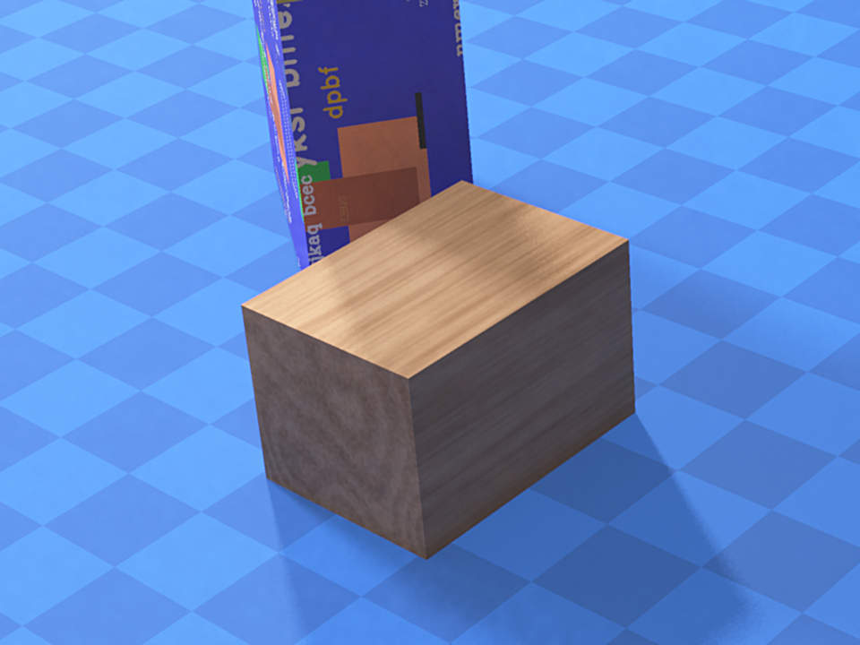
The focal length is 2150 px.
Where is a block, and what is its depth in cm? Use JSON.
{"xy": [442, 364], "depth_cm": 39.0}
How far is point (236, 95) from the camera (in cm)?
59.4
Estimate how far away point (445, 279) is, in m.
0.414
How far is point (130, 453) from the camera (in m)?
0.444
